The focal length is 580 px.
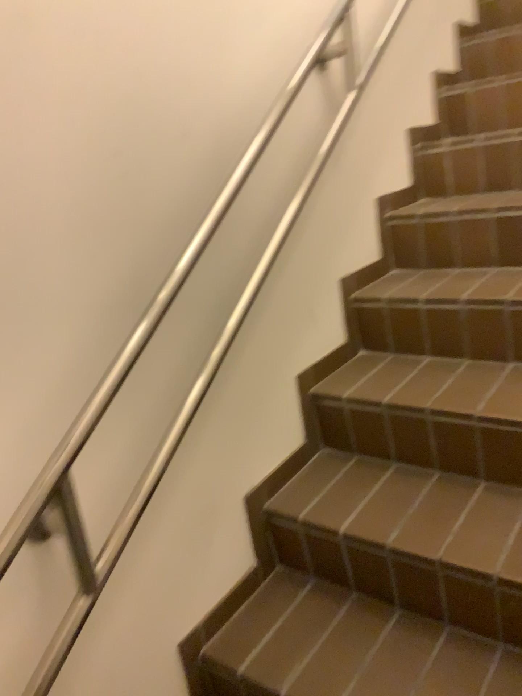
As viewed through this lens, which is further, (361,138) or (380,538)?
(361,138)

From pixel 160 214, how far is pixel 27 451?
47cm

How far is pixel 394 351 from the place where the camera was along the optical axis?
1.65m

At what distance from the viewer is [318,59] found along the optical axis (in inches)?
58.0

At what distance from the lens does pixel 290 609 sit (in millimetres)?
1291

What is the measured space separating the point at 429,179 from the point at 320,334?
30.4 inches

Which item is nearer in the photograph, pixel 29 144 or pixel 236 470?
pixel 29 144

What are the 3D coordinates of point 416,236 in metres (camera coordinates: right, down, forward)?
(0.49, -0.32, 1.82)

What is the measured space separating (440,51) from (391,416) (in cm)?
147

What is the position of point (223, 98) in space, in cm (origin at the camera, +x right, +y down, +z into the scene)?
(-8, -50, 120)

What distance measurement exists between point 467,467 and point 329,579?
1.35 feet

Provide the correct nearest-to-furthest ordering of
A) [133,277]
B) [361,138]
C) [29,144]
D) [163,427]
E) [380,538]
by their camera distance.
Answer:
1. [29,144]
2. [133,277]
3. [163,427]
4. [380,538]
5. [361,138]

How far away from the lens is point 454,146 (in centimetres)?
193

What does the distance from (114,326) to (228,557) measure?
62cm

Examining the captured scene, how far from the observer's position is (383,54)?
177 cm

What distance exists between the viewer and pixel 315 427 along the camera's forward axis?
1554 mm

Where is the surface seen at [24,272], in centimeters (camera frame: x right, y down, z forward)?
(-35, -10, 87)

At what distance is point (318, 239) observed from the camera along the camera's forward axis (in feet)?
5.03

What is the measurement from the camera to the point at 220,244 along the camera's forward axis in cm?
123

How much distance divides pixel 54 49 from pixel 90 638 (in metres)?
0.96

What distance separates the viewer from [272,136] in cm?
134

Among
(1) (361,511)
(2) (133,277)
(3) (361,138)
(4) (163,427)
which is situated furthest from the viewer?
(3) (361,138)

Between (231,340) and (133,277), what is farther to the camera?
(231,340)
